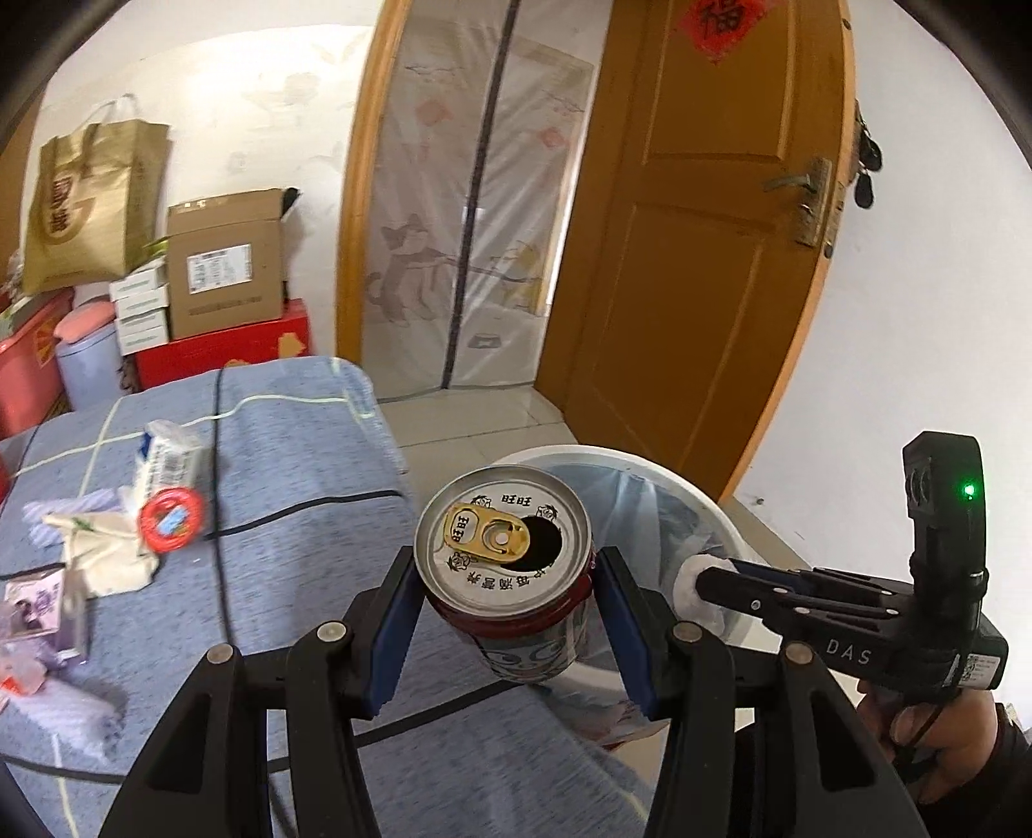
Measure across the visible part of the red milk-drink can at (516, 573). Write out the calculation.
Real size ≈ 4.7 cm
Endpoints: (417, 564), (591, 580)
Size in pixels = sqrt((591 - 417)^2 + (580 - 564)^2) = 175 px
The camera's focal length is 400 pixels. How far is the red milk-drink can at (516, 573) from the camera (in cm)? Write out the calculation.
Distance = focal length * real size / size in pixels = 400 * 4.7 / 175 = 10.7 cm
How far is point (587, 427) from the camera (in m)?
1.330
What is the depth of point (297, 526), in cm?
23.7
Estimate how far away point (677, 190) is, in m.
0.776
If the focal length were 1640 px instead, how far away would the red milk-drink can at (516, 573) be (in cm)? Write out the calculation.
Distance = focal length * real size / size in pixels = 1640 * 4.7 / 175 = 44.0 cm
